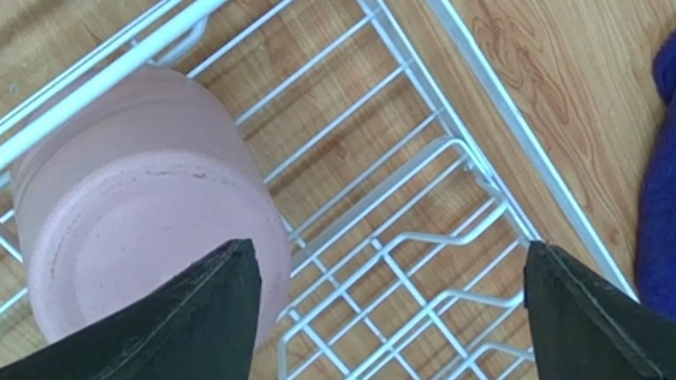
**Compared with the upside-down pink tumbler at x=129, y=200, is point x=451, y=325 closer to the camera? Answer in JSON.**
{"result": false}

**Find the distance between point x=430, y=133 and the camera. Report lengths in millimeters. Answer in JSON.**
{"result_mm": 385}

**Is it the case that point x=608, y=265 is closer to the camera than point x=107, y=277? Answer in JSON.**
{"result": false}

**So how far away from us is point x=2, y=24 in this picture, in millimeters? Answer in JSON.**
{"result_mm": 315}

